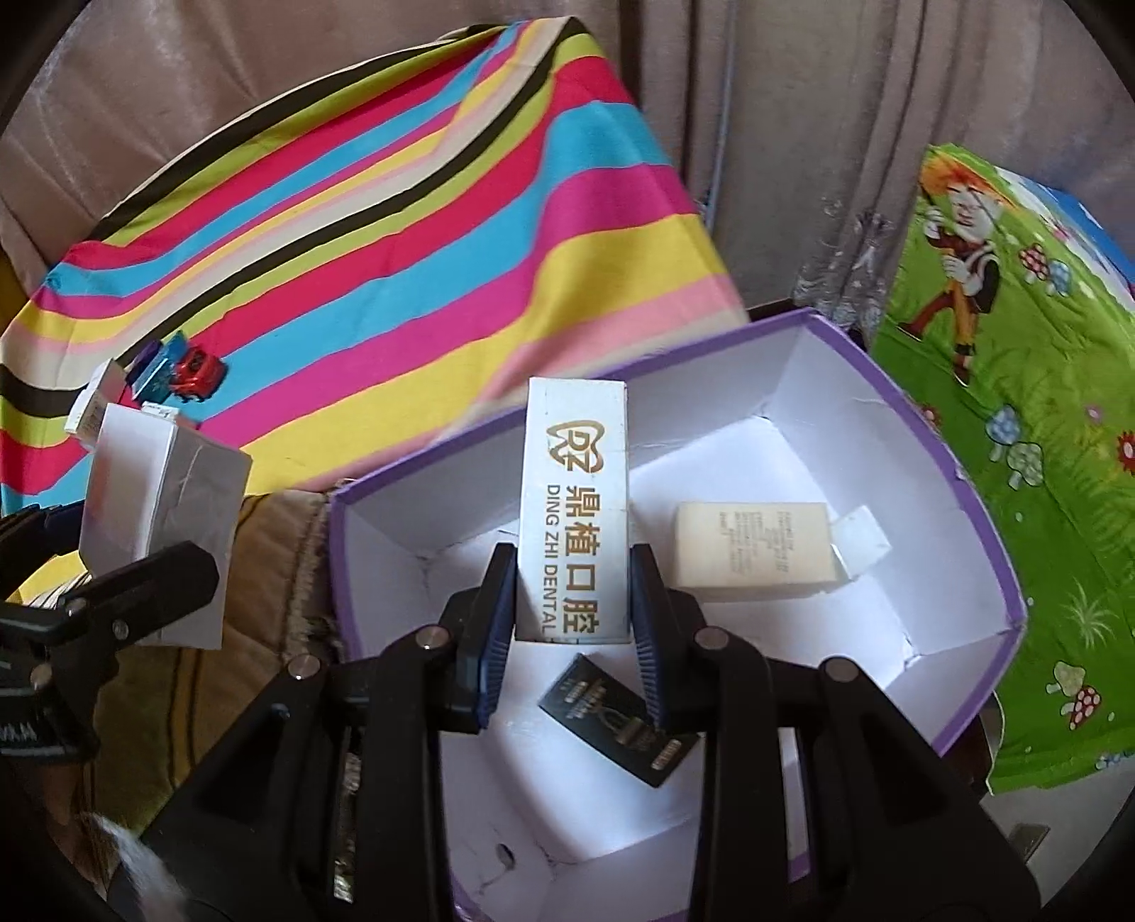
Input: Width across the tall white dental carton, please. Use centimeters.
Output: about 2.9 cm
Input: Distance from camera: which is greater, the purple-rimmed cardboard box or the tall white dental carton?
Output: the purple-rimmed cardboard box
